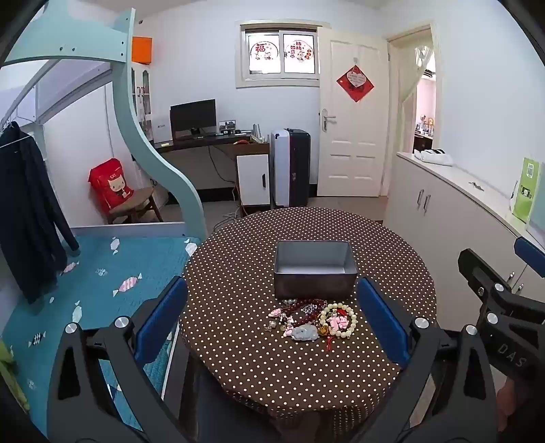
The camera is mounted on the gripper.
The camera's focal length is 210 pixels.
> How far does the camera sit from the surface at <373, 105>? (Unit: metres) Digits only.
1.845
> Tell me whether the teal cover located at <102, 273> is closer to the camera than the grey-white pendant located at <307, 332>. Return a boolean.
false
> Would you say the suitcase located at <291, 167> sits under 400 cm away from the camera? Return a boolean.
true
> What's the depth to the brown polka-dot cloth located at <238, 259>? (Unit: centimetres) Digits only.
46.1
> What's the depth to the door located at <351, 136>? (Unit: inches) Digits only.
80.5
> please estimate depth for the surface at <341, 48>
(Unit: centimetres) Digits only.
153.9
